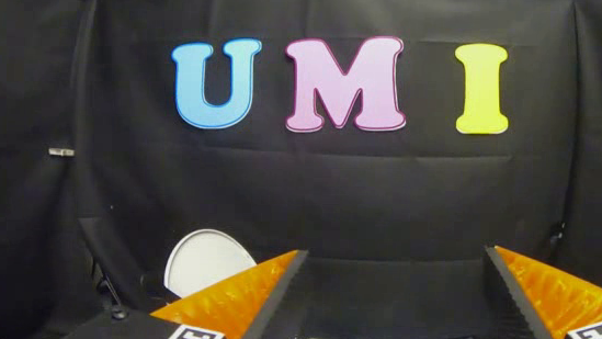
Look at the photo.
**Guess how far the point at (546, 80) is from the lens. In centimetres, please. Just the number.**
86.6

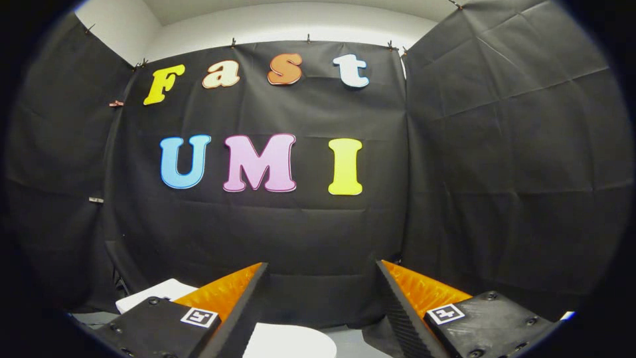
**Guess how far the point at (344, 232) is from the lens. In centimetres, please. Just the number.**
98.1

